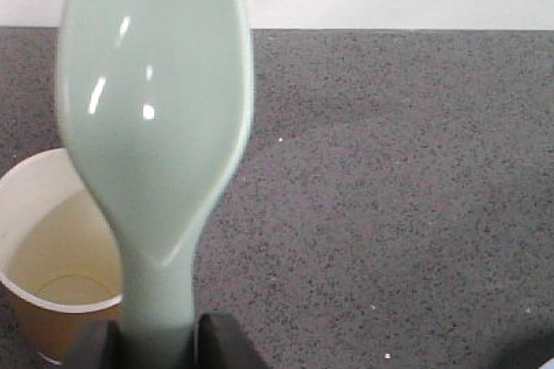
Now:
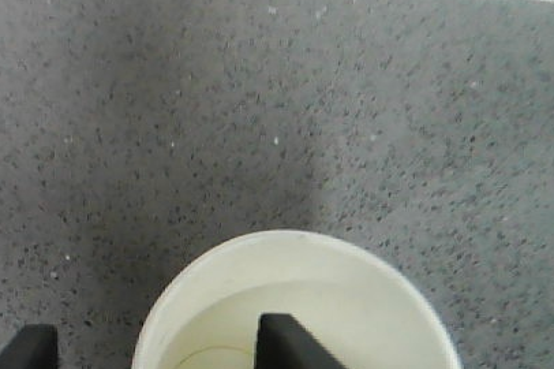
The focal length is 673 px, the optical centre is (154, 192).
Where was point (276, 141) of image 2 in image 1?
hidden
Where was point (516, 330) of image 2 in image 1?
[262, 233]
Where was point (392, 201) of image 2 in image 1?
hidden
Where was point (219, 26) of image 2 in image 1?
[37, 74]
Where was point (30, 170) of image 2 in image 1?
out of view
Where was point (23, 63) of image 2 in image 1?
out of view
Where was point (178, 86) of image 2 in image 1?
[13, 117]
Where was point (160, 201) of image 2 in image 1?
hidden
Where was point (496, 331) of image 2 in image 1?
[249, 237]
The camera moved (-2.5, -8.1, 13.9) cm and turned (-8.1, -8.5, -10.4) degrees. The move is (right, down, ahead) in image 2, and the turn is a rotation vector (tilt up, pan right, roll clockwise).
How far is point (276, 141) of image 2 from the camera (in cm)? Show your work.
Match in image 1: hidden, so can't triangulate
Depth ≈ 34.8 cm
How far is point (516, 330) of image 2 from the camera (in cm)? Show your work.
Match in image 1: (262, 233)
Lens distortion: small
Without the rotation = (262, 233) rotated by (8.1, 8.5, 10.4) degrees = (366, 167)
Shift in y = 167 − 330 = -163 px
Pixels from centre = 167 − 192 = -25 px
Depth = (focal length × move down − pixels from centre × move ahead) ÷ shift = (673 × (-8.1) − (-25) × 13.9) ÷ (-163) = (-5451.3 − (-347.5)) ÷ (-163) = -5103.8 ÷ (-163) = 31.3 cm
